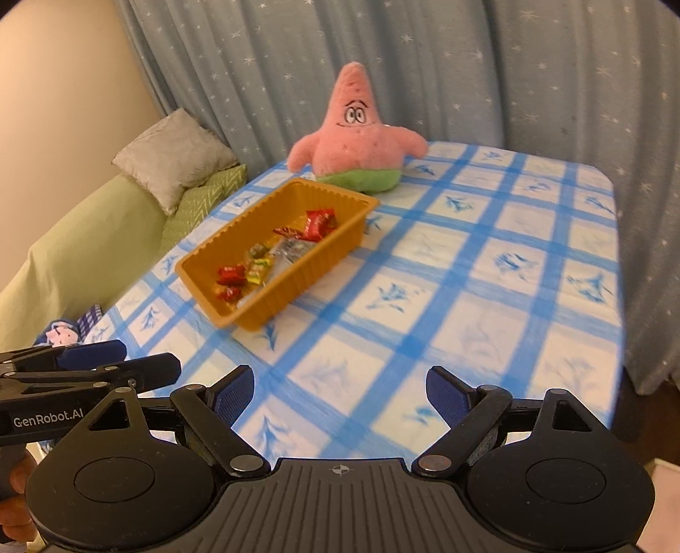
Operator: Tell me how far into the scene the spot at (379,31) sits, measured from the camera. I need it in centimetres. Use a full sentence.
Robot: The range from the camera to the spot at (379,31) is 64.5 cm.
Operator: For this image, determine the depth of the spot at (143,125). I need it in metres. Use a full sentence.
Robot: Seen from the camera, the spot at (143,125) lies at a depth of 1.331 m.
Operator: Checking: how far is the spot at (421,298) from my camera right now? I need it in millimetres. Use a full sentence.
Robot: The distance from the camera to the spot at (421,298) is 379 mm.
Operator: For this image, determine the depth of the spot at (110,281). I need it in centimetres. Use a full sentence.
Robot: The estimated depth of the spot at (110,281) from the camera is 114.9 cm.
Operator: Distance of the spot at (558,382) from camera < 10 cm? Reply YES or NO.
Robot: NO
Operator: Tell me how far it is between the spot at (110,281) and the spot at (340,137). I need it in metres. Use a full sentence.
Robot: Measured in 3D, the distance from the spot at (110,281) to the spot at (340,137) is 1.223 m.
